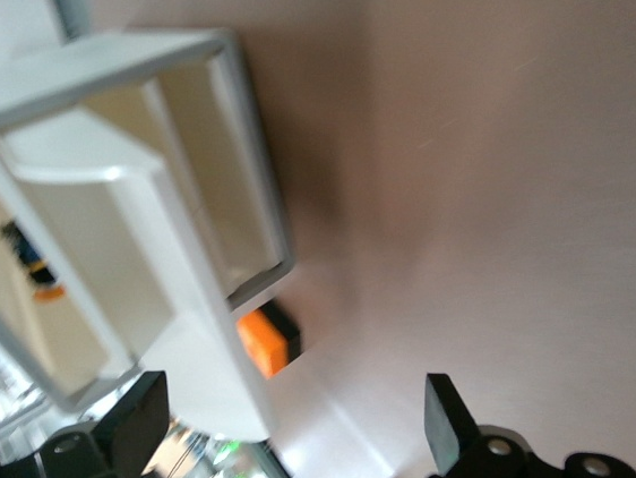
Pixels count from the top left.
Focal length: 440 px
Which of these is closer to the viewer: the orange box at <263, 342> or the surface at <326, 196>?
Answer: The surface at <326, 196> is in front.
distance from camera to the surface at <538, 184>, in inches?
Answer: The depth is 9.2 inches.
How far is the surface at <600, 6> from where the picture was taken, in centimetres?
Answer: It's roughly 17.3 centimetres from the lens.
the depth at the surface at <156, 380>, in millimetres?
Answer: Around 143 millimetres.
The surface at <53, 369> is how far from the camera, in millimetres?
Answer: Estimated at 425 millimetres.
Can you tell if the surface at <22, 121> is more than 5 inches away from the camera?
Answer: Yes.
